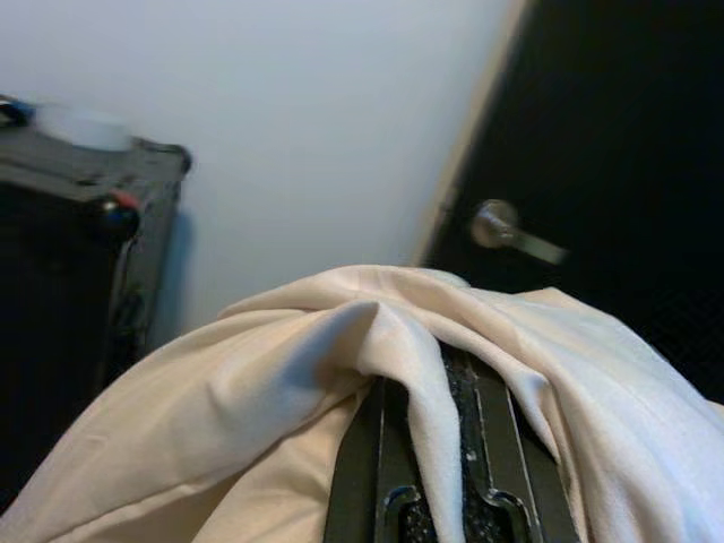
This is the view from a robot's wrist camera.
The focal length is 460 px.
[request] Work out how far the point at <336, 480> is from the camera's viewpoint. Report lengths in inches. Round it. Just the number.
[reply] 3
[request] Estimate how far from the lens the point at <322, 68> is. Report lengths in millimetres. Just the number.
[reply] 625
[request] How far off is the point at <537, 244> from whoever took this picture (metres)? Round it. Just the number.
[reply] 0.66
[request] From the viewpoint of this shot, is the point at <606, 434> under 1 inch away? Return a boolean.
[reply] false
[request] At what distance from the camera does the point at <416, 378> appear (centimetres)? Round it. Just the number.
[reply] 7
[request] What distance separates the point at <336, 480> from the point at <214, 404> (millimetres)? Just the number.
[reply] 32
